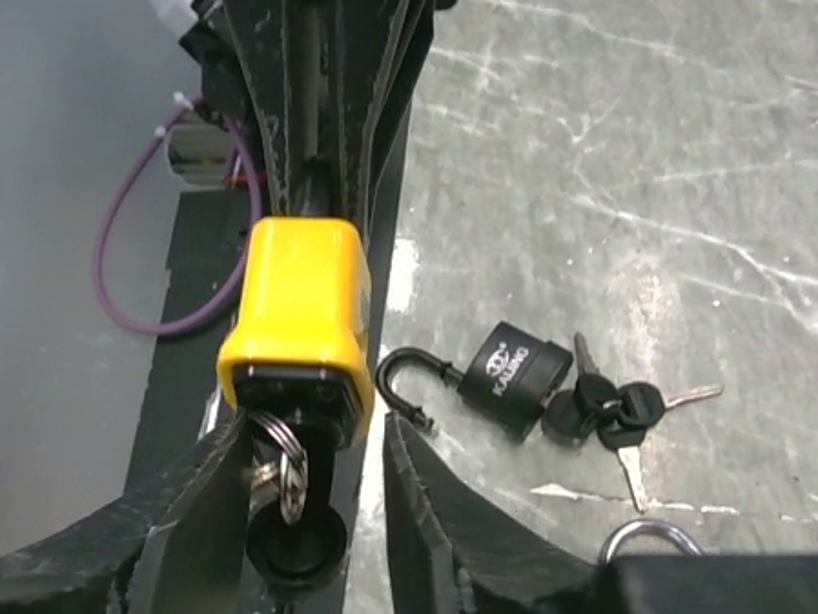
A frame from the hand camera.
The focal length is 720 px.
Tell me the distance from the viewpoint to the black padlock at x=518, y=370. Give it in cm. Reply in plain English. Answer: From the viewpoint of this photo, the black padlock at x=518, y=370 is 41.7 cm away.
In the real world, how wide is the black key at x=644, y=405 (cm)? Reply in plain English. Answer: The span of the black key at x=644, y=405 from edge to edge is 2.6 cm.
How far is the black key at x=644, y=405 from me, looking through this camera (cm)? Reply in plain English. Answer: Relative to the camera, the black key at x=644, y=405 sits at a depth of 41.1 cm.
